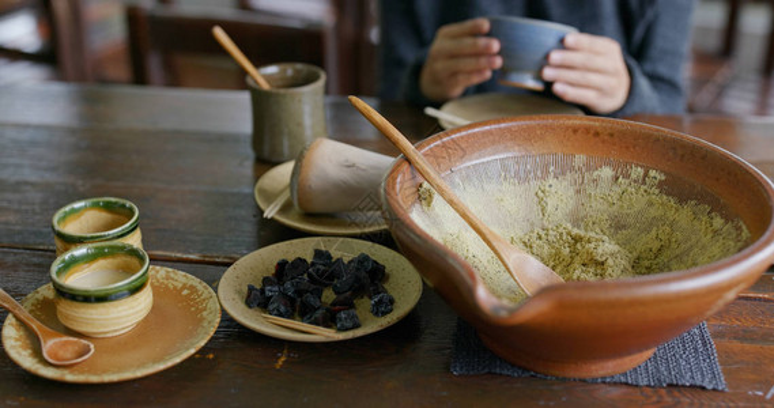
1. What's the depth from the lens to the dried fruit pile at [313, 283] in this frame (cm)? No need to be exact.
80 cm
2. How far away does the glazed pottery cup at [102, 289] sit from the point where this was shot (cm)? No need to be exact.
70 cm
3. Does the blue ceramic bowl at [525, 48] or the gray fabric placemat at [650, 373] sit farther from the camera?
the blue ceramic bowl
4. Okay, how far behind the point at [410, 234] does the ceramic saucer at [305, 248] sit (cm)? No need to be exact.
17 cm
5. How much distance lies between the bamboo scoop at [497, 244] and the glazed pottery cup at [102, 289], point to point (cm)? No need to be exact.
27 cm
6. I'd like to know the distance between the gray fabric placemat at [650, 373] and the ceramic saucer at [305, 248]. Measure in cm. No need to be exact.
28 cm
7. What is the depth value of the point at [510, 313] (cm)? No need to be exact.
62 cm
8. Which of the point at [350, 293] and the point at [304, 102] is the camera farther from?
the point at [304, 102]
